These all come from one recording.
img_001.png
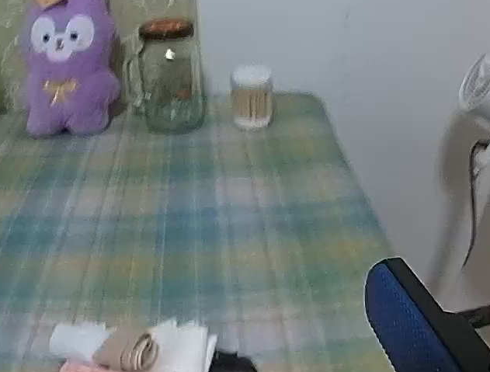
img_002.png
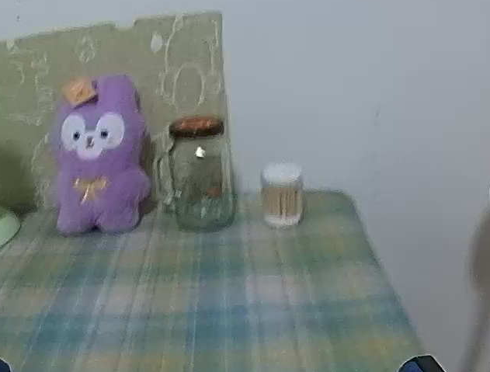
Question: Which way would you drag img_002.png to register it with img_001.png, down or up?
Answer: Up

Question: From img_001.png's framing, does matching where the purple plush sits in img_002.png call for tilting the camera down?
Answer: No

